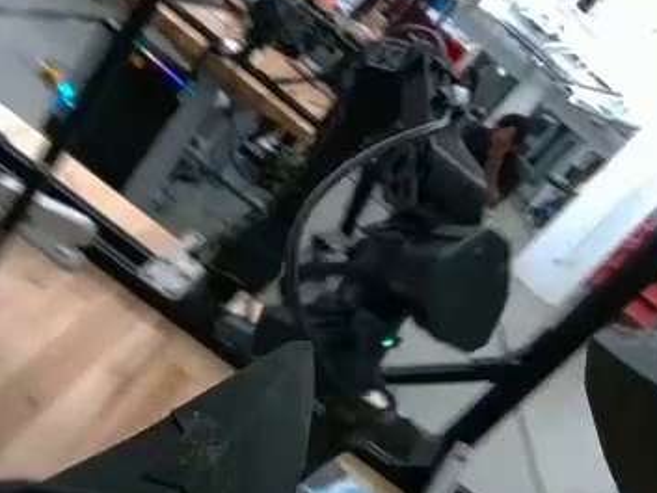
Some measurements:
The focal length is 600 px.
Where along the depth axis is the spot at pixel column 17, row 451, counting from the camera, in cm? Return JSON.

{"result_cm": 50.7}

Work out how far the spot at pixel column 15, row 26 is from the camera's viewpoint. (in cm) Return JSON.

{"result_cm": 331.5}

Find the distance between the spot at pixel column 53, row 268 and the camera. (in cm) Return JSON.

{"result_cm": 71.1}

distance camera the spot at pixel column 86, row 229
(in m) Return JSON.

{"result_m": 0.728}

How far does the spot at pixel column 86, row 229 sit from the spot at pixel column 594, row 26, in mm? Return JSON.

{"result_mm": 4844}

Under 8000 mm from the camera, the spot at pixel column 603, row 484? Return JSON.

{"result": true}

